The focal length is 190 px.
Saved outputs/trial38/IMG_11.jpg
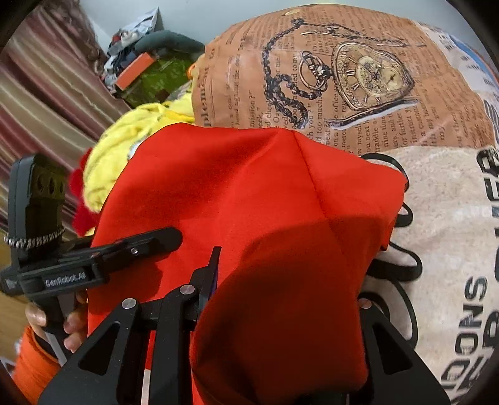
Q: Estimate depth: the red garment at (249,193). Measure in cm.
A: approximately 11.6 centimetres
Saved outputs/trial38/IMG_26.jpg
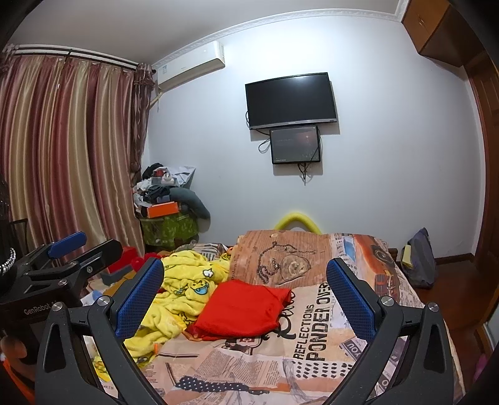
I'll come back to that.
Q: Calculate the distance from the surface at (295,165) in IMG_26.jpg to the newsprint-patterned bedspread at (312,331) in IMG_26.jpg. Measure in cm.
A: approximately 128.4 centimetres
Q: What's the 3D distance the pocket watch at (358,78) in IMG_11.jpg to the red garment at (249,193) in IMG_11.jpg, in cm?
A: approximately 21.7 centimetres
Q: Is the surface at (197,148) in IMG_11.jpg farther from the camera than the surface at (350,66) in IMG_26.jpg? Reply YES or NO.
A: NO
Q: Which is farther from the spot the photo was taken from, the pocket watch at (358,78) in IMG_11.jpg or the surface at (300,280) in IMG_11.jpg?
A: the pocket watch at (358,78) in IMG_11.jpg
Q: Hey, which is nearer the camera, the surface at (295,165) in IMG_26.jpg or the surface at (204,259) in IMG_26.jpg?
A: the surface at (204,259) in IMG_26.jpg
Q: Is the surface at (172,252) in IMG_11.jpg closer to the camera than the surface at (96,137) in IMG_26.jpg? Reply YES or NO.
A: YES
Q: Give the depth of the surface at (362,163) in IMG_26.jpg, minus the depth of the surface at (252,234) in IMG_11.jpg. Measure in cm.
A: 115.6 centimetres
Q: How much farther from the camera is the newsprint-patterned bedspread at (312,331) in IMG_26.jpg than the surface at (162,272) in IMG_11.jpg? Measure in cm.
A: 24.3 centimetres
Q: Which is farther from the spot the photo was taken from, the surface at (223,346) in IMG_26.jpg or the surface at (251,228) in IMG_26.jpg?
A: the surface at (251,228) in IMG_26.jpg
